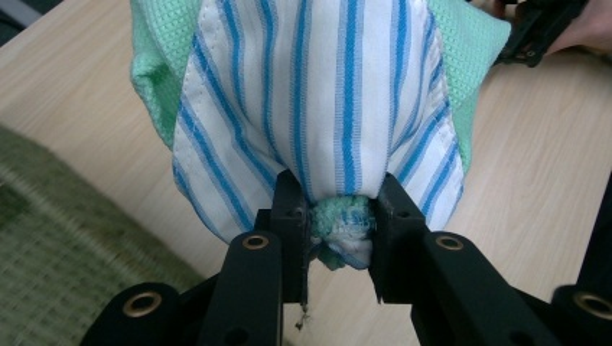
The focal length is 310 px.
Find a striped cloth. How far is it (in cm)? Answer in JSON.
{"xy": [315, 95], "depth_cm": 7.9}
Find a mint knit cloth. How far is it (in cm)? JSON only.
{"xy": [475, 33], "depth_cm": 11.1}
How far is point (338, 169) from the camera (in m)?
0.08
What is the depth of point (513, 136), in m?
0.33
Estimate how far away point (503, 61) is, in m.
0.32
